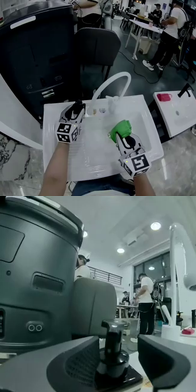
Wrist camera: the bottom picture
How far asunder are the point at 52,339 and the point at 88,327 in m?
0.333

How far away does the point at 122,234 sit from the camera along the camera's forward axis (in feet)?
14.519

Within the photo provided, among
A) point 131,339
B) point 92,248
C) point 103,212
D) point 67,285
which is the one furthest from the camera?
point 92,248

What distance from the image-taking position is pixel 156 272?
4727mm

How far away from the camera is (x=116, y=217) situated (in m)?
3.541

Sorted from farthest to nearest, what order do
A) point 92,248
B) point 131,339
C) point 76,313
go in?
1. point 92,248
2. point 131,339
3. point 76,313

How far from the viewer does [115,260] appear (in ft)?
22.020

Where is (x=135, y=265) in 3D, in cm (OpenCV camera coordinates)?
(282.2, -220.3, 624.4)

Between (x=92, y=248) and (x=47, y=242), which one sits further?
(x=92, y=248)

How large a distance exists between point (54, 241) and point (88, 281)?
319 millimetres

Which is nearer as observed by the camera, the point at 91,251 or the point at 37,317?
the point at 37,317

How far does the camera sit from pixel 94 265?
6.069 m

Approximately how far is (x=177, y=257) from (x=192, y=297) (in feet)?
7.389

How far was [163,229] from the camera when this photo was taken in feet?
10.588

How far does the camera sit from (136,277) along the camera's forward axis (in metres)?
6.107

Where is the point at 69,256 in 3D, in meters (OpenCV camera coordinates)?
(-0.136, -0.174, 0.407)

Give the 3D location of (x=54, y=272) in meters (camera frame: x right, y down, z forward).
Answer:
(-0.174, -0.084, 0.346)

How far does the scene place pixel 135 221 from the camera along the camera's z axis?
11.253 ft

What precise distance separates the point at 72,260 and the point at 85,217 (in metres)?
4.968

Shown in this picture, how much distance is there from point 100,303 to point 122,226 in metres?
5.020

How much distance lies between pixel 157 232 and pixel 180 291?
3.374 meters

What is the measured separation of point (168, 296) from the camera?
4040 millimetres

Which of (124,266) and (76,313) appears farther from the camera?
(124,266)
